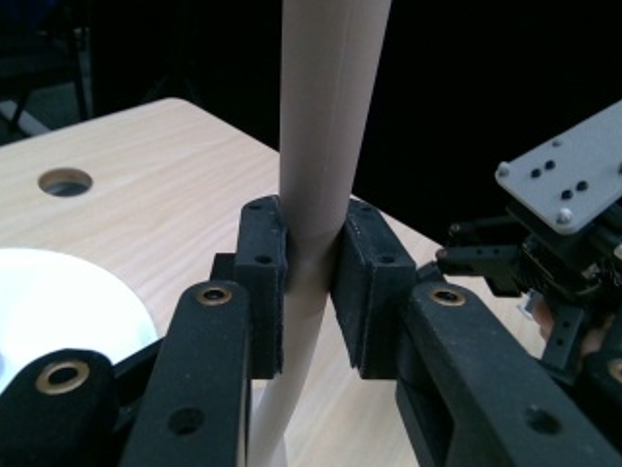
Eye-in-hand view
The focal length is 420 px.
distant one of point (x=603, y=222), point (x=486, y=253): point (x=486, y=253)
camera range to point (x=154, y=327) (centimetres): 30
viewer distance to point (x=168, y=292) (centimetres): 34
point (x=486, y=253) / point (x=273, y=292) distance (centimetres): 22
point (x=341, y=310) camera distance (centimetres): 10
Euclidean distance point (x=168, y=292) to point (x=560, y=257) (centimetres): 28
nearest pick (point (x=560, y=257), point (x=273, y=292)): point (x=273, y=292)
point (x=603, y=222) distance from point (x=341, y=310) (centimetres): 17
